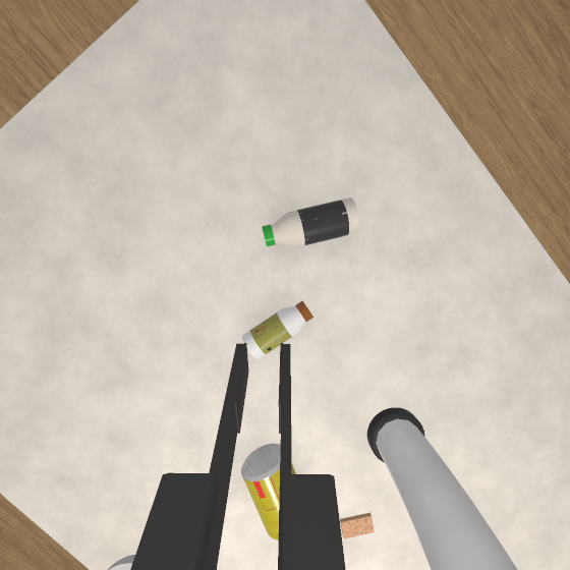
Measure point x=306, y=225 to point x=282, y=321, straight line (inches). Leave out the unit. 5.4
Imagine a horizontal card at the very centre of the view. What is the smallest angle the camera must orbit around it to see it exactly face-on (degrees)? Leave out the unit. 8
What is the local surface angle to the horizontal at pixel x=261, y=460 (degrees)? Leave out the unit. 90
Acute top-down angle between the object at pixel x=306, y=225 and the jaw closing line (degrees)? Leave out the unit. 14
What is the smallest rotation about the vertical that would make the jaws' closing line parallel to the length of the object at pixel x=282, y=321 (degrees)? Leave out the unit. 34
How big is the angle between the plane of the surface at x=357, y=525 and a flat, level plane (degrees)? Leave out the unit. 0
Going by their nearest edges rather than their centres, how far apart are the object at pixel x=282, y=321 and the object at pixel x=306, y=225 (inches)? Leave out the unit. 3.1
